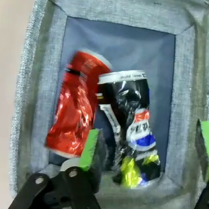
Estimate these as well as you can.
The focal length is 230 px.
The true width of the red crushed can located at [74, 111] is 4.6 centimeters.
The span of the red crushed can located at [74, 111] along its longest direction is 12.3 centimeters.
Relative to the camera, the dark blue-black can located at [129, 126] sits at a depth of 22.9 centimeters.
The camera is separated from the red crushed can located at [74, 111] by 25.5 centimeters.
